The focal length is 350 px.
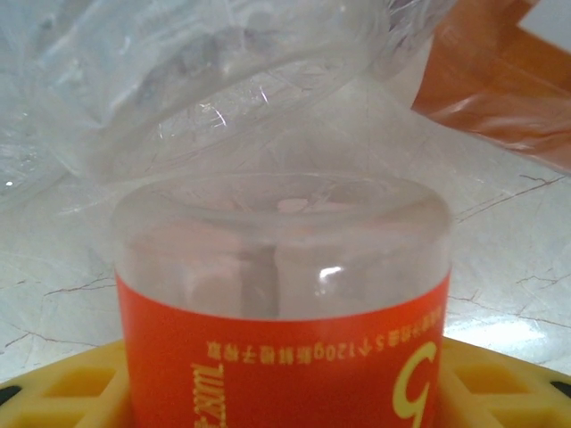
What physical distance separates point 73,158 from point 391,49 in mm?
98

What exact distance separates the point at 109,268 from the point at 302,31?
0.298ft

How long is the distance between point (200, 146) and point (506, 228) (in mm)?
91

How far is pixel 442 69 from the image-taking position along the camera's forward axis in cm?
9.1

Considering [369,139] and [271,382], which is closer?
[271,382]

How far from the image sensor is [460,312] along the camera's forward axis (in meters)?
0.104

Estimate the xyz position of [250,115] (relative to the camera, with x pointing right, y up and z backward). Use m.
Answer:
(-0.009, 0.029, -0.100)

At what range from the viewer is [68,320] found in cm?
11.2

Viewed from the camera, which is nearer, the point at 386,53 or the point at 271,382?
the point at 271,382

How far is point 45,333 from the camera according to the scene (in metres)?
0.113

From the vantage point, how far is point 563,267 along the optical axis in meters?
0.100

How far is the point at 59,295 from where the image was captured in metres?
0.111

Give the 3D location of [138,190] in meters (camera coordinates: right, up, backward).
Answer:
(-0.042, 0.007, -0.105)

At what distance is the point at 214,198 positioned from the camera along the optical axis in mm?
101

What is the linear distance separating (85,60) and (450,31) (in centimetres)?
10.1

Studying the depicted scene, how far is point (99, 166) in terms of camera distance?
0.344 ft

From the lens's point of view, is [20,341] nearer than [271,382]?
No
